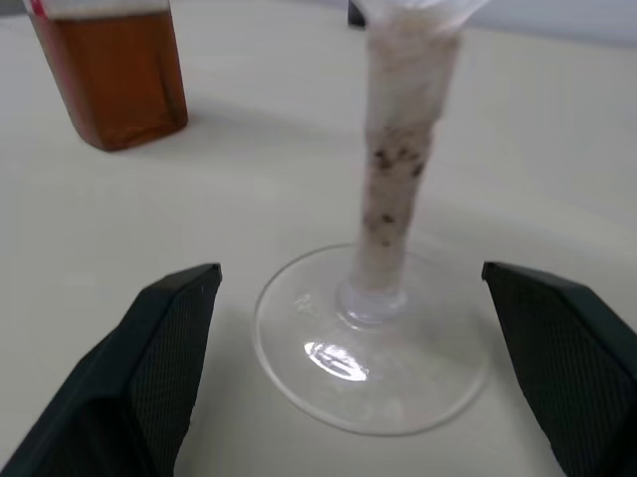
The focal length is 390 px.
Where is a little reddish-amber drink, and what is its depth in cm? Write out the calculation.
Pixel: (114, 75)
Endpoints: (53, 78), (178, 58)
Span in the image = √((178 − 53)² + (78 − 58)²) = 127 px
Physical span ≈ 6.1 cm
Depth = focal length × physical span / span in the image = 390 × 6.1 / 127 = 18.7 cm
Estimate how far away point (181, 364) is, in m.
0.074
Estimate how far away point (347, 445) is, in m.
0.092
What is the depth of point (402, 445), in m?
0.092
